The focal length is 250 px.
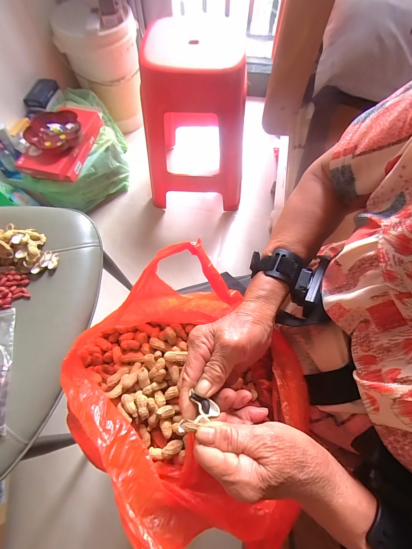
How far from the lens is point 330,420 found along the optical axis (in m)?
0.264

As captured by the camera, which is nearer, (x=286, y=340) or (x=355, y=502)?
(x=355, y=502)

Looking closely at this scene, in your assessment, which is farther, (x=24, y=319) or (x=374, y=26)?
(x=374, y=26)

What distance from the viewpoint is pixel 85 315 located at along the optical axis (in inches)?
17.10

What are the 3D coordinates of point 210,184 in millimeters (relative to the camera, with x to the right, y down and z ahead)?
(14, -325, 913)

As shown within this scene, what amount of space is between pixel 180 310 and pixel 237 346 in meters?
0.136

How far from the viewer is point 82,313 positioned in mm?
432

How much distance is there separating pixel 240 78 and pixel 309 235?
60.4 cm

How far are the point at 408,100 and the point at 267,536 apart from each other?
39.9 centimetres

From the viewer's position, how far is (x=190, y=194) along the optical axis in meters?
0.958

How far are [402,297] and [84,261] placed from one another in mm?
468

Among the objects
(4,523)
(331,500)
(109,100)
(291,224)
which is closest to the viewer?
(331,500)

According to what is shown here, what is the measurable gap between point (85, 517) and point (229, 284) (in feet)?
2.586

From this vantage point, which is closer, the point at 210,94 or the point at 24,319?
the point at 24,319

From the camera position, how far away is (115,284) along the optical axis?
85.2cm

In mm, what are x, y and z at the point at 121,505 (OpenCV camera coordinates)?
(-79, 215, 219)

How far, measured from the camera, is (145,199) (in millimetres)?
1061

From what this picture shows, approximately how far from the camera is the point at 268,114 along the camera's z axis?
2.511 feet

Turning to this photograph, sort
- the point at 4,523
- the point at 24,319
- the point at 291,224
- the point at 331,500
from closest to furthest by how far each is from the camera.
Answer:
1. the point at 331,500
2. the point at 291,224
3. the point at 24,319
4. the point at 4,523

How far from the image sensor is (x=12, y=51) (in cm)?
86.9

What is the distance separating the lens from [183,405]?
218mm

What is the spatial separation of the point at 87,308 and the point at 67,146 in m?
0.648

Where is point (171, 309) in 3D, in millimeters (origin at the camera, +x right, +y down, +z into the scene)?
(-49, 50, 341)
